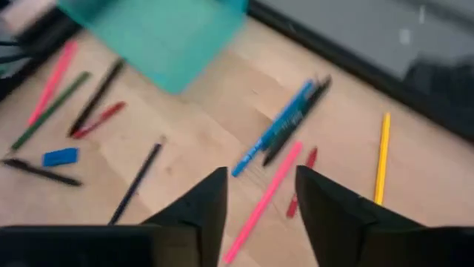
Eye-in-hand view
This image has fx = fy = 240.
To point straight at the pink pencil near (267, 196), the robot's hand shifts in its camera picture down.
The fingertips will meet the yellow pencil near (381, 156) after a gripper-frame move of 15.4 centimetres to the right, 6.3 centimetres down and 15.2 centimetres forward.
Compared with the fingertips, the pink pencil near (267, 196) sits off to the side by 2.4 centimetres to the right.
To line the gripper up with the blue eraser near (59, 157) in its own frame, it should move 26.6 centimetres to the left and 9.4 centimetres down.
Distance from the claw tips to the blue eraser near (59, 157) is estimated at 35.1 centimetres.
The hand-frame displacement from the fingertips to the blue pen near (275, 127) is 3.6 centimetres to the right, 4.3 centimetres down and 19.1 centimetres forward.
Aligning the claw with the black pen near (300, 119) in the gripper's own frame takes 6.7 centimetres to the right and 3.2 centimetres down.
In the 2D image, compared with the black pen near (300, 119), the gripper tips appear lower.
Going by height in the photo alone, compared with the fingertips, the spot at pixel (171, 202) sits lower.
